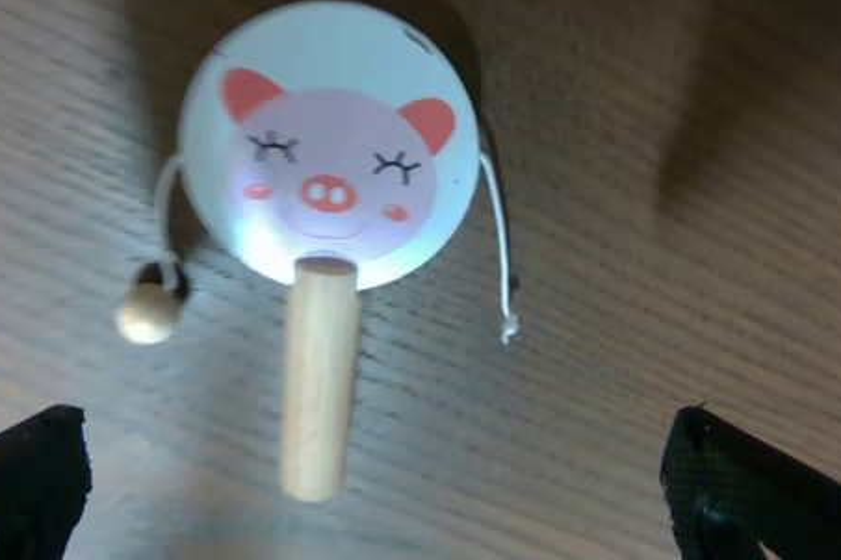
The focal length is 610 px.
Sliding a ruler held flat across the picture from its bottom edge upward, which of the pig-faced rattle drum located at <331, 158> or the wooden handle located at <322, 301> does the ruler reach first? the wooden handle
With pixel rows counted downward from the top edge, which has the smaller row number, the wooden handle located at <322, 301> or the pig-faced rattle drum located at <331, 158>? the pig-faced rattle drum
